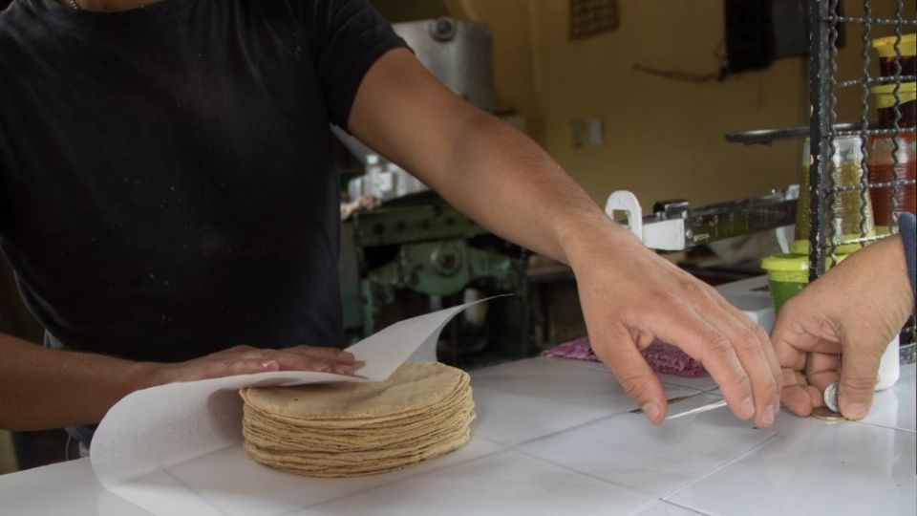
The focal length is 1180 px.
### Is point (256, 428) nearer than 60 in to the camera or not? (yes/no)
Yes

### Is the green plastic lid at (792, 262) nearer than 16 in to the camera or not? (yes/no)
No

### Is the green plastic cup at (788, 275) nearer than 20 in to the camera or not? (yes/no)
No

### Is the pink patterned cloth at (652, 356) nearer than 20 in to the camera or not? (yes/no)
No

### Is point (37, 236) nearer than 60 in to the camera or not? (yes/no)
Yes

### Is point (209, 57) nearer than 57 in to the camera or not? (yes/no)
Yes

